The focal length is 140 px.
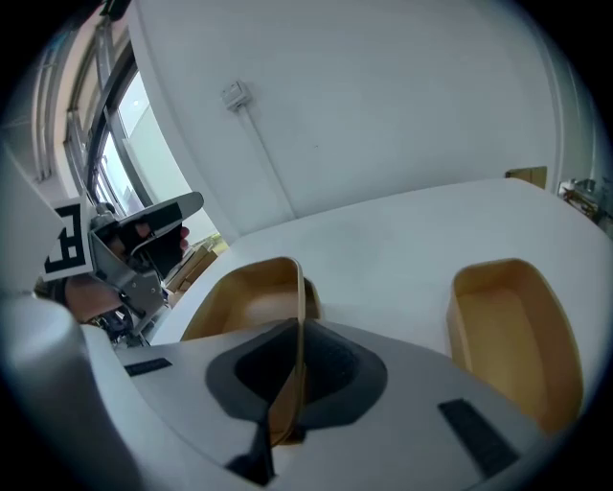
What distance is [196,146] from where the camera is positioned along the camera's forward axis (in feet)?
1.480

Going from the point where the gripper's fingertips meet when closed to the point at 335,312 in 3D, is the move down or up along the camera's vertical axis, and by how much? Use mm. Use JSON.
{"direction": "down", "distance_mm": 42}

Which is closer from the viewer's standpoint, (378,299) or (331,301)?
(378,299)

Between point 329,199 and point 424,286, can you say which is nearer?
point 424,286

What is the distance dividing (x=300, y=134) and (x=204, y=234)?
1.216 meters

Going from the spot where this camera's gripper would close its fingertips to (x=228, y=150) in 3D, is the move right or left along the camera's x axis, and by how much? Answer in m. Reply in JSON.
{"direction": "left", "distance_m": 0.284}

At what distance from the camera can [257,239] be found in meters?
0.551

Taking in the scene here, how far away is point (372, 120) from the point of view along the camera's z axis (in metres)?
0.364

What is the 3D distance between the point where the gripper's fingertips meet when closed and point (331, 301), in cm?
11.8

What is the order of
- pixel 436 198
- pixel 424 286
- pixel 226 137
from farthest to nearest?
pixel 226 137
pixel 436 198
pixel 424 286

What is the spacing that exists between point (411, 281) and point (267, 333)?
0.200m

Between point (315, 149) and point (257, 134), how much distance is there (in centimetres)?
21.5

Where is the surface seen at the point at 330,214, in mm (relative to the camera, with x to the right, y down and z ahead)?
(89, -100, 467)

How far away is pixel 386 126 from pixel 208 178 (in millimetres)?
721

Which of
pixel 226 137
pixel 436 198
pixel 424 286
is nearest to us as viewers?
pixel 424 286

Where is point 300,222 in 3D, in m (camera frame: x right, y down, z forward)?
(-0.014, -0.082, 0.517)

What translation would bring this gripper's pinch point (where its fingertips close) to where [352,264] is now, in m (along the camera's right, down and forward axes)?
(0.096, -0.018, 0.147)

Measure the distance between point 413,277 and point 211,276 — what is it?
0.542 meters

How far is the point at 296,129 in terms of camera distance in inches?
16.26

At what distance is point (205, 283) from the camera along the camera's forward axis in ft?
1.357

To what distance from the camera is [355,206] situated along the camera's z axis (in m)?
0.442

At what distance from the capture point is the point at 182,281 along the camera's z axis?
1.693ft

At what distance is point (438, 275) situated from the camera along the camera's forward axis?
161 millimetres

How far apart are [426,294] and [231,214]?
0.710 m

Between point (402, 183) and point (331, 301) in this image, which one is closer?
point (331, 301)

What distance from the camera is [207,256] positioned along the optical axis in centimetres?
63.3

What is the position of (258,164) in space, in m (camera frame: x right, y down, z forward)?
(-0.172, -0.301, 0.489)
